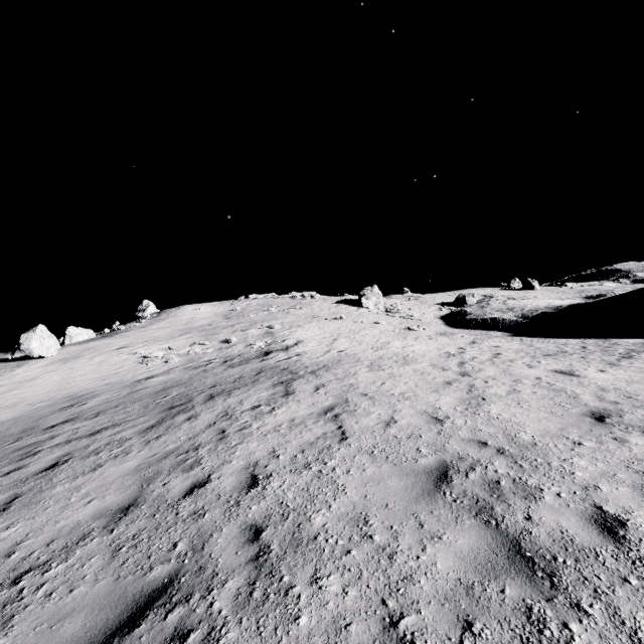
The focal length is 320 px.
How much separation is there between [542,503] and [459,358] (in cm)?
1160

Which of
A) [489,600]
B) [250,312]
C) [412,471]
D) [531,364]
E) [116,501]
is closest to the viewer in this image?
[489,600]

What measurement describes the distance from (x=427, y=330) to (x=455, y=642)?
96.9ft

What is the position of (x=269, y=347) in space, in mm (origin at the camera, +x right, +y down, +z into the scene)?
(-3886, 1888, 23688)

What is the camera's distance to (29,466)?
26.3 feet

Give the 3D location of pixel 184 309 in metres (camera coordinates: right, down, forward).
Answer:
(-20.59, -1.89, 48.28)

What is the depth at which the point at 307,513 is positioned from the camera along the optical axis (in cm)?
450

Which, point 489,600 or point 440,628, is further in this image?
point 489,600

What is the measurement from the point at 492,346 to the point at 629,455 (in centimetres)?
1634

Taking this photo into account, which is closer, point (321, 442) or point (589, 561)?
point (589, 561)

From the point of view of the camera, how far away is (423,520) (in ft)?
13.1

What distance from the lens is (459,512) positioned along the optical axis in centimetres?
405

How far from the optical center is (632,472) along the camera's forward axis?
4.41 meters

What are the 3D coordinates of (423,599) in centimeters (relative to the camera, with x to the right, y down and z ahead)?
(93, 254, 296)

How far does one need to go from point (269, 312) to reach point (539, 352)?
31812 mm

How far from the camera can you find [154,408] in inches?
452

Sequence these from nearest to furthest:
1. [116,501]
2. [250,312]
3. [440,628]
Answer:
1. [440,628]
2. [116,501]
3. [250,312]

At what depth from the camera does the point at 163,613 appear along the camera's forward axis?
329 centimetres

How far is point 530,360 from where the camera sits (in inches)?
543

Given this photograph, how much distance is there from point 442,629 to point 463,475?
8.21 ft

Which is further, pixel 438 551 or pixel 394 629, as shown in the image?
pixel 438 551

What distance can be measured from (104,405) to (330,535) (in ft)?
42.3

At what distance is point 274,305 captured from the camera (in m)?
47.2
